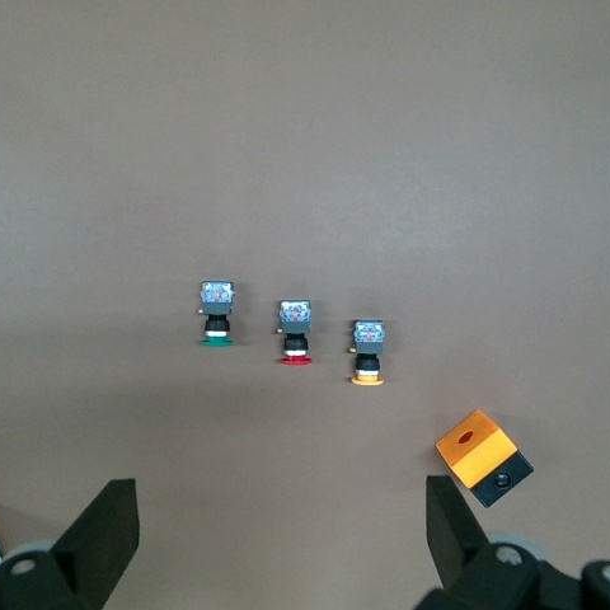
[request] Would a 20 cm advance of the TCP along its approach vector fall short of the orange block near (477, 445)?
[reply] yes
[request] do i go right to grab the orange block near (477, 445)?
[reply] yes
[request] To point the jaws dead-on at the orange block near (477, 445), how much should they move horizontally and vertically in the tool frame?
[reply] right by 19.7 cm, down by 13.9 cm
